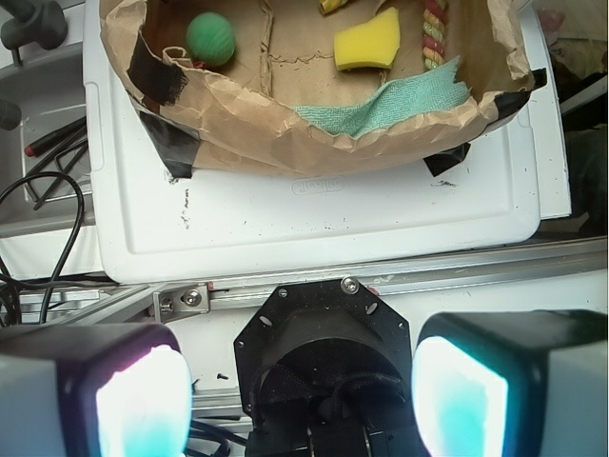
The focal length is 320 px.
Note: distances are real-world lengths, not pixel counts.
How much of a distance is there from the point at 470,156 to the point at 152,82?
0.276 m

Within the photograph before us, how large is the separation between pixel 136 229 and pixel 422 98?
0.289 m

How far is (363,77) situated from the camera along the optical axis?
293mm

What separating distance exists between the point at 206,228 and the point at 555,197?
1.111 ft

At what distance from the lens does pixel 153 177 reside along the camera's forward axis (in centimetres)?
29.4

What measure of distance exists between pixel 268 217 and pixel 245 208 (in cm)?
2.4

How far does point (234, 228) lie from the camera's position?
29.2cm

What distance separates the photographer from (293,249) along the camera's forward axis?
0.950 feet

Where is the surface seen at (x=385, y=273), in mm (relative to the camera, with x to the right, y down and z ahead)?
(89, 38, 290)

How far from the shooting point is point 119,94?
0.296 m

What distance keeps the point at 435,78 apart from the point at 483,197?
0.118 meters

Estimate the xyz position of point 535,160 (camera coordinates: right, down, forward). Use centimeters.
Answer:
(23.9, -7.1, 28.8)

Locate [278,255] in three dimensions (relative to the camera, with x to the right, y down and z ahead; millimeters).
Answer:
(-10, 21, 290)

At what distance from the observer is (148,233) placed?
0.963 feet

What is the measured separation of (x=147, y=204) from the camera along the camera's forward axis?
29.4 cm

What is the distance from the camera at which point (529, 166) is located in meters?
0.288

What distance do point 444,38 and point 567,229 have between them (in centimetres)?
22.5

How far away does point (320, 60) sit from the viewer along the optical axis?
29.3 centimetres
